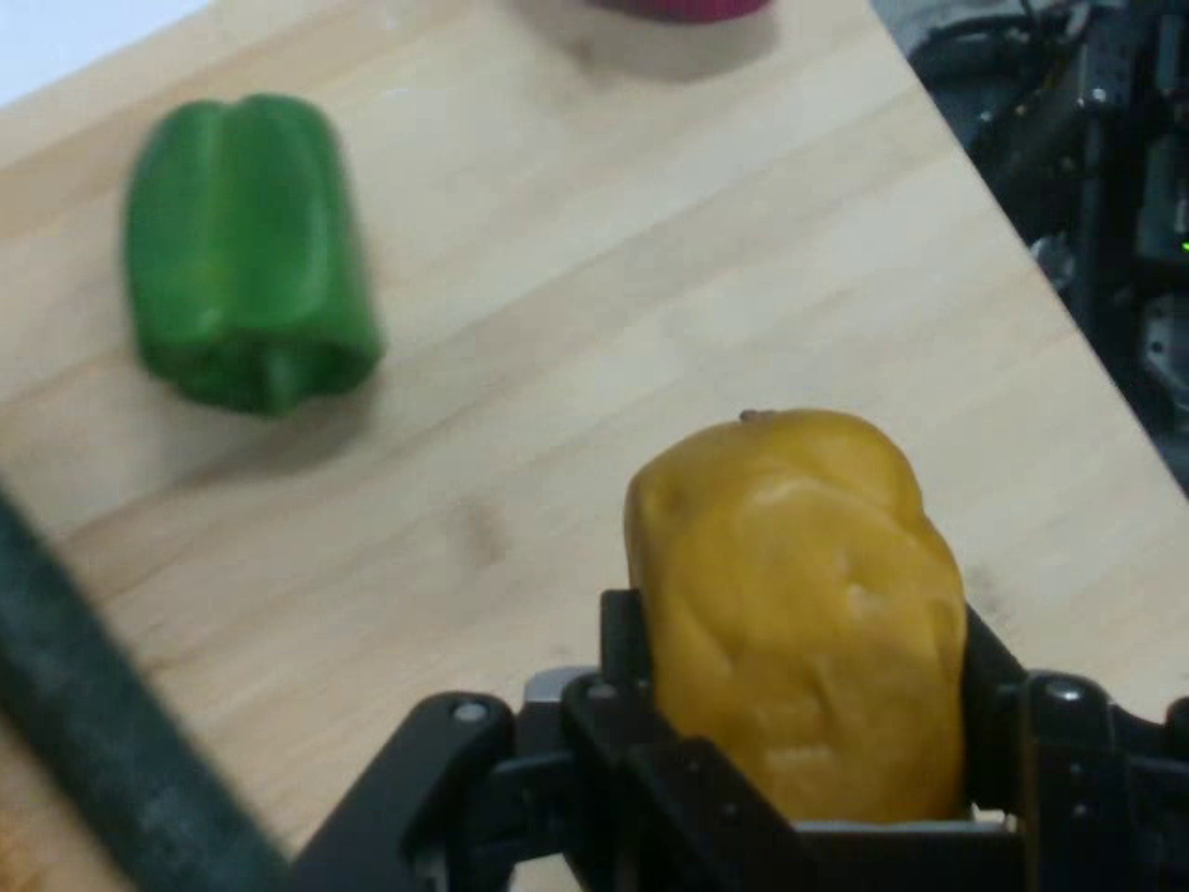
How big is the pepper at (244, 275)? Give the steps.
Actual span ≈ 9.1 cm
Opposite edges: (208, 100), (274, 415)
Span in the image = √((274 − 208)² + (415 − 100)²) = 322 px
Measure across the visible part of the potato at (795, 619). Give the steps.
Actual span ≈ 4.3 cm
Opposite edges: (647, 632), (964, 606)
Span in the image = √((964 − 647)² + (632 − 606)²) = 318 px
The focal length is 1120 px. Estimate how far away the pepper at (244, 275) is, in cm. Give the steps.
Depth = focal length × actual span / span in the image = 1120 × 9.1 / 322 = 31.7 cm
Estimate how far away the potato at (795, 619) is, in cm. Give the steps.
Depth = focal length × actual span / span in the image = 1120 × 4.3 / 318 = 15.1 cm
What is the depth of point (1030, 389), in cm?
36.1
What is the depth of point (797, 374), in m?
0.360
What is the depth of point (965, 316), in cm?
36.5
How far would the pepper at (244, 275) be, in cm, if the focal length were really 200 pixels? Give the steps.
Depth = focal length × actual span / span in the image = 200 × 9.1 / 322 = 5.7 cm
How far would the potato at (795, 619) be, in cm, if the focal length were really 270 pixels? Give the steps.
Depth = focal length × actual span / span in the image = 270 × 4.3 / 318 = 3.7 cm
